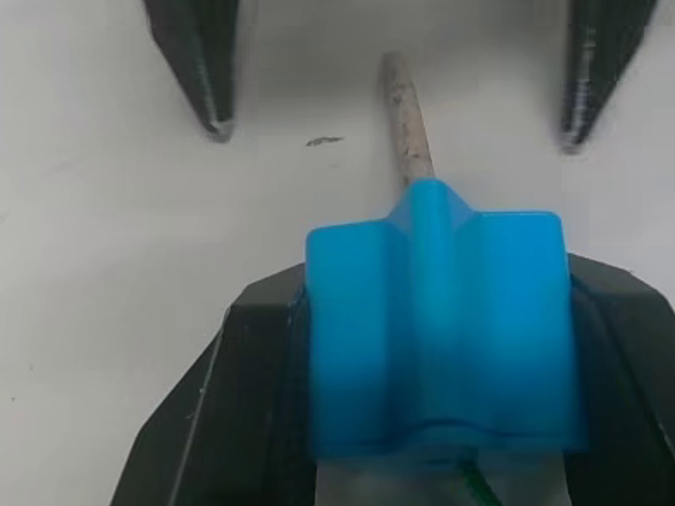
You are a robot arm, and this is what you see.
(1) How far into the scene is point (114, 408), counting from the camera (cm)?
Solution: Its depth is about 10.1 centimetres.
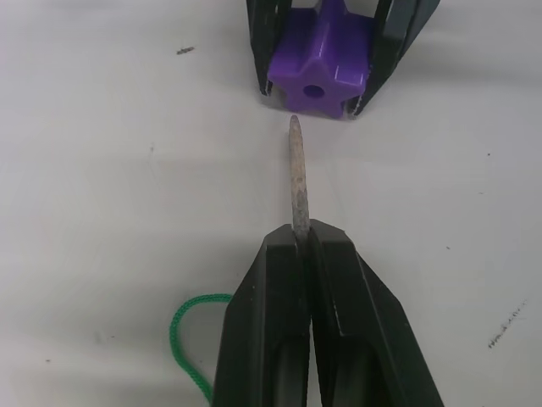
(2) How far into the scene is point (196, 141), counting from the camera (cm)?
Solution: Its depth is about 11.9 centimetres.
